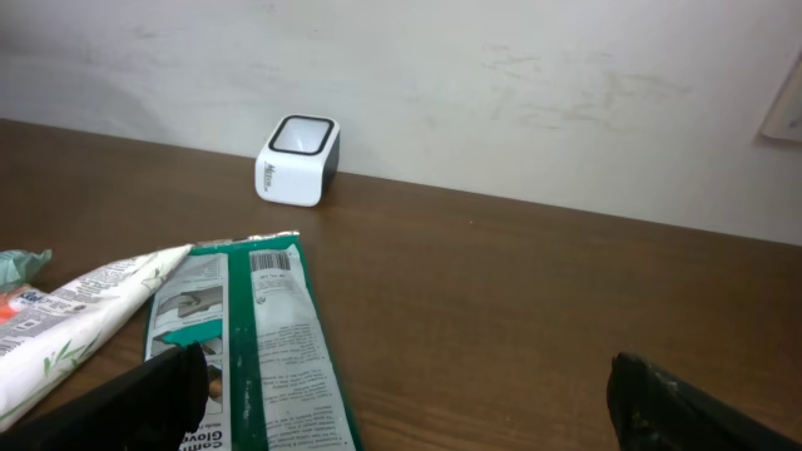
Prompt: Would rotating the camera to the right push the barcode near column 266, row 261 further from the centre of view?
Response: yes

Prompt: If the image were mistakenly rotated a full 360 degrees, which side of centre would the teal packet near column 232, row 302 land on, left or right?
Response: left

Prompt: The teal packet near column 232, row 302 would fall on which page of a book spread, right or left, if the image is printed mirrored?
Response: right

